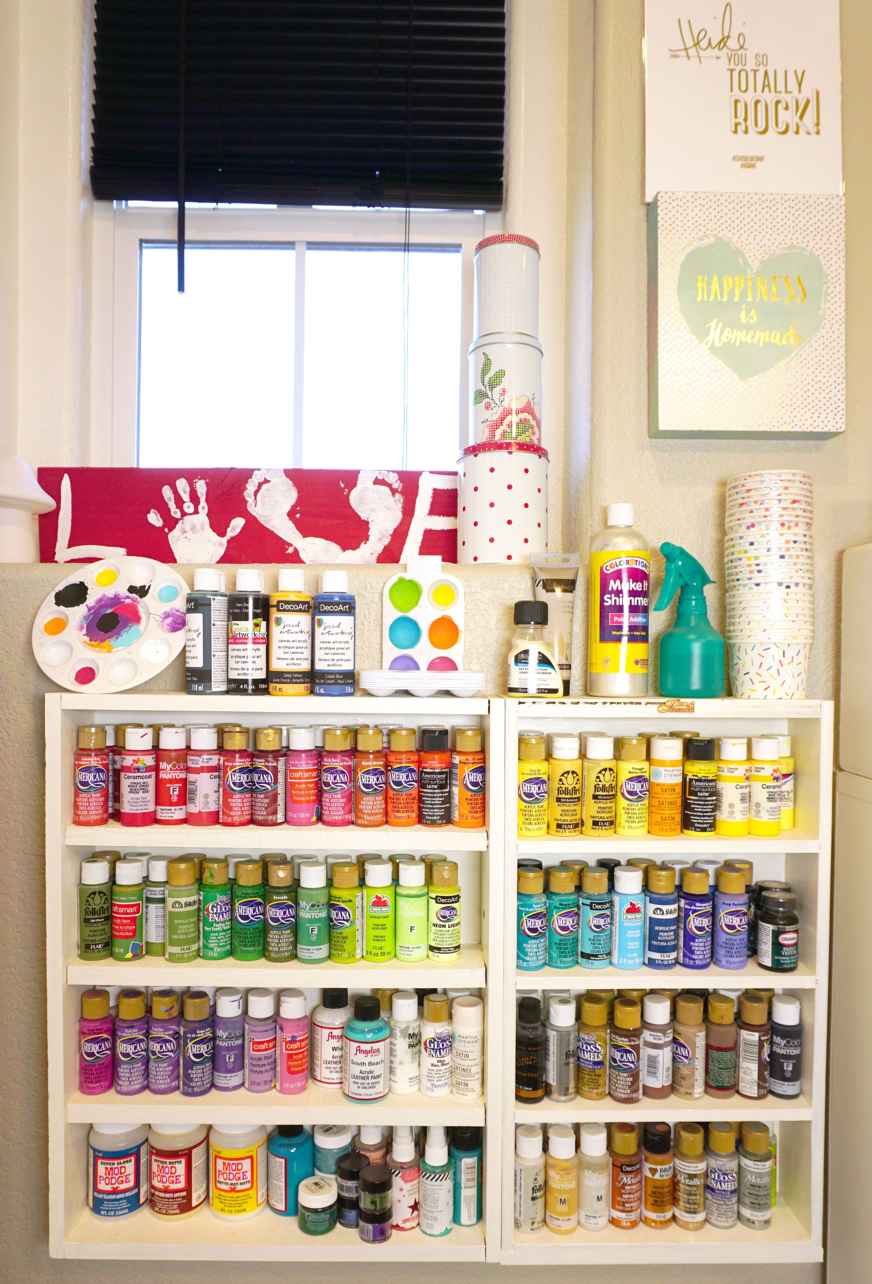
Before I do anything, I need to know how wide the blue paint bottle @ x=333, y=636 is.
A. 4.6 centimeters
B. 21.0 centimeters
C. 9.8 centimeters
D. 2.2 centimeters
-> A
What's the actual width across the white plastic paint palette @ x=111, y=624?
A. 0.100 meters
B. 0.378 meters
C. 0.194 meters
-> C
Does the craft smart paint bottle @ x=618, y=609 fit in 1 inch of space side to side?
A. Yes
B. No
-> B
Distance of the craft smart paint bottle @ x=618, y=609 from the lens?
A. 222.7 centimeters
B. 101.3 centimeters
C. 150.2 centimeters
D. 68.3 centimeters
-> B
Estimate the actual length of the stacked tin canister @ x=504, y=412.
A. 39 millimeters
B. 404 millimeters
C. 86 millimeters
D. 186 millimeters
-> B
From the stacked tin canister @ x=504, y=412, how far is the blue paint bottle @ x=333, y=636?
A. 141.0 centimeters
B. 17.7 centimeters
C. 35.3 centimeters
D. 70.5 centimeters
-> C
